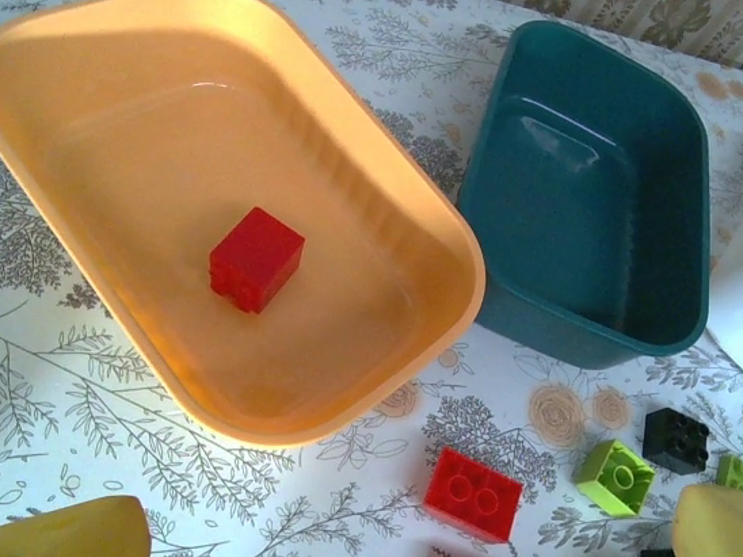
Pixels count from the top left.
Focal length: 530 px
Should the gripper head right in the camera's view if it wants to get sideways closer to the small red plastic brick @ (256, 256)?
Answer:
no
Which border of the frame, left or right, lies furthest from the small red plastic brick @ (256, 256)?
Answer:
right
